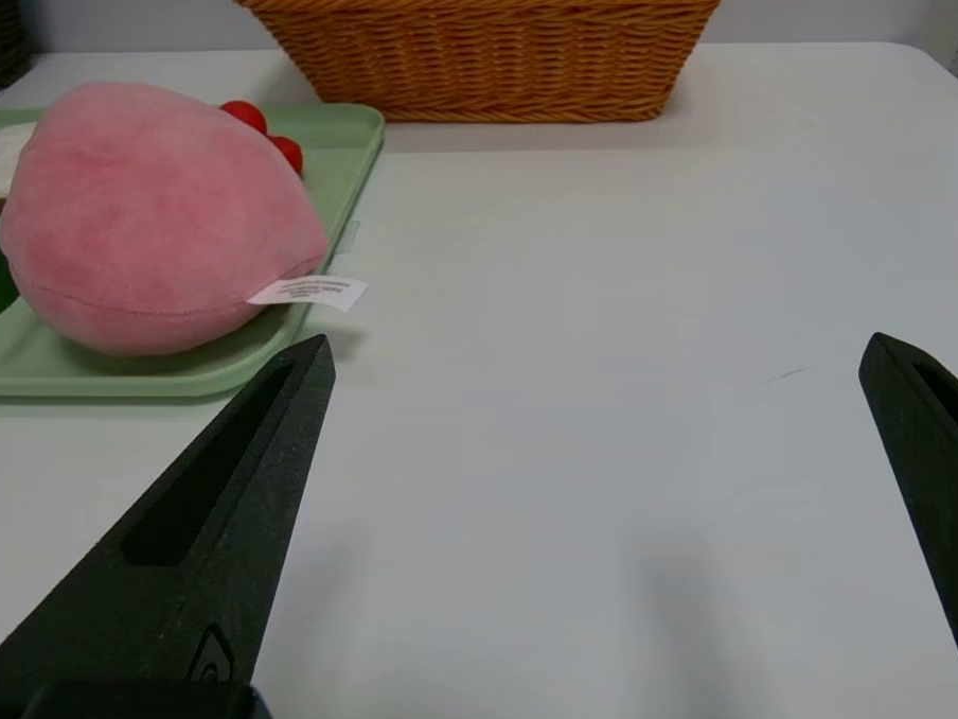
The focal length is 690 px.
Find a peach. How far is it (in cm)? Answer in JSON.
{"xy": [153, 217], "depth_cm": 23.3}
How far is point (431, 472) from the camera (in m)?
0.225
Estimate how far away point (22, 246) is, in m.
0.233
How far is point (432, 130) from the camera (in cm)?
44.8
